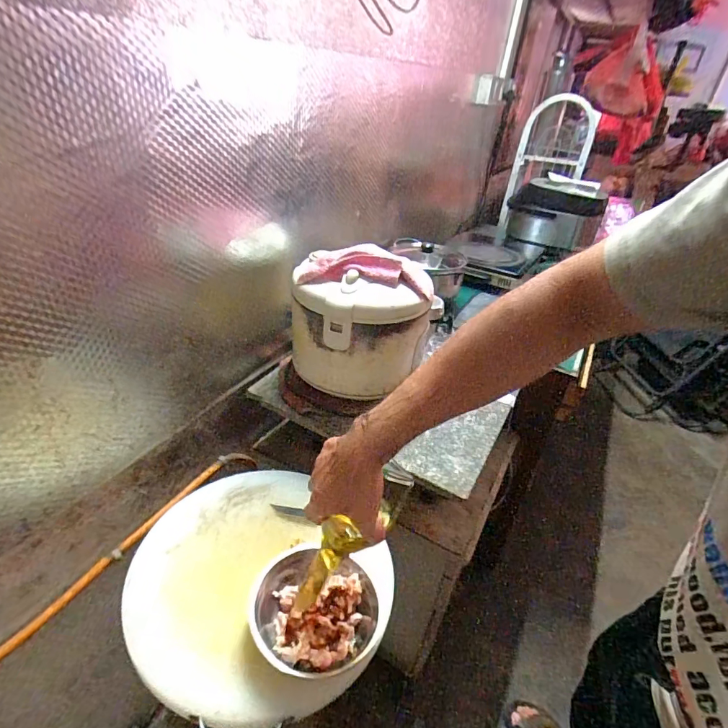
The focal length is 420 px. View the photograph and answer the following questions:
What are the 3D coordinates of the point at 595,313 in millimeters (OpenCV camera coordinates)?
(188, -41, 341)

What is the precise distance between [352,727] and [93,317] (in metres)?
1.232

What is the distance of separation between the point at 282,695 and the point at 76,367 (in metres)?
0.489

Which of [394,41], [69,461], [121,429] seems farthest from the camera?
[394,41]

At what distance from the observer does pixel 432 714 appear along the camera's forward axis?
1.174m

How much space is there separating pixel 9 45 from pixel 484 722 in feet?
5.383

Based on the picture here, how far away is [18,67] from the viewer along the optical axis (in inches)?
16.21

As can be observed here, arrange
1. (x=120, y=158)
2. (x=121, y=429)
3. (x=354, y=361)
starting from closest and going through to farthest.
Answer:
(x=120, y=158) → (x=121, y=429) → (x=354, y=361)

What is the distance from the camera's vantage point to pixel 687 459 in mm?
2193

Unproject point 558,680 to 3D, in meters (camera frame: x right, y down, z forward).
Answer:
(0.591, 0.960, 1.270)

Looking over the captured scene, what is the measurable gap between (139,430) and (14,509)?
18.7 cm

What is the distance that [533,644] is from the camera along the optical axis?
138.3 cm

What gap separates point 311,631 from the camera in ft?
1.741

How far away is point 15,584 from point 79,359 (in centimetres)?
34.3

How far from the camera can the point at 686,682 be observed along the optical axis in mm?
282

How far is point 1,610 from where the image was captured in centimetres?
59.3

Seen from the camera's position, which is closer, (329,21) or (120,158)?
(120,158)

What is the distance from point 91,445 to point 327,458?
40.7 cm

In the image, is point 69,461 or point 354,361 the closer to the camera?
point 69,461

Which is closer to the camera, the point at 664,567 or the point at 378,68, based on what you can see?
the point at 378,68

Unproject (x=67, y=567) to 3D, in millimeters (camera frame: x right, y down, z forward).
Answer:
(-473, 325, 669)

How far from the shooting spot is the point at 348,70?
0.903 metres

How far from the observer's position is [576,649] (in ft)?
4.472
